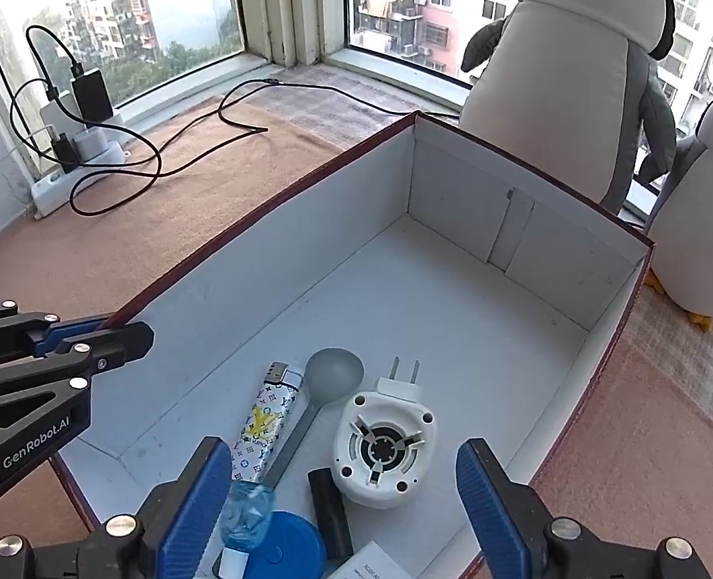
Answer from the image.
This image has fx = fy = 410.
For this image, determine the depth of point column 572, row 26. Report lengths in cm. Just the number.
24.4
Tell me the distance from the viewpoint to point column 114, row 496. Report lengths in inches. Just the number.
6.3
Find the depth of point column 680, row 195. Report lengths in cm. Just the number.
26.6
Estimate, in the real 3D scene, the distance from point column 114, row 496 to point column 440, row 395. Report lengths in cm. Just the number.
20.2
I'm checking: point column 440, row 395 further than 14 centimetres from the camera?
Yes
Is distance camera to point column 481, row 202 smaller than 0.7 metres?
Yes
